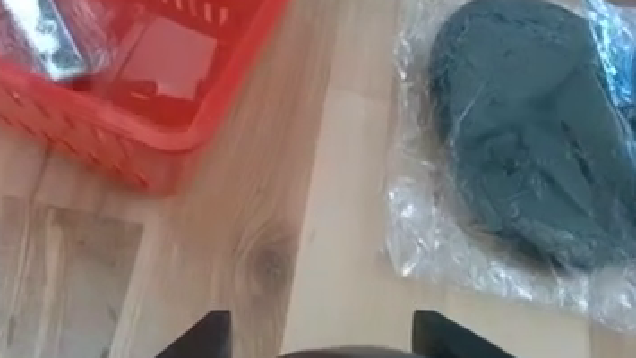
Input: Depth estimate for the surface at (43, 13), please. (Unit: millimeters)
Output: 176 millimeters.
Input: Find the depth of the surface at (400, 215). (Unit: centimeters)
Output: 17.8 centimeters.
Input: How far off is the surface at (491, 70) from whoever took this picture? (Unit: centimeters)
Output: 19.1 centimeters.
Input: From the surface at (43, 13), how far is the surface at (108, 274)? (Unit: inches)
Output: 3.3 inches.
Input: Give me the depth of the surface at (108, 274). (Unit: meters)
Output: 0.154 meters.
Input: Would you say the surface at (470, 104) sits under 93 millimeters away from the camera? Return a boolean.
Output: False
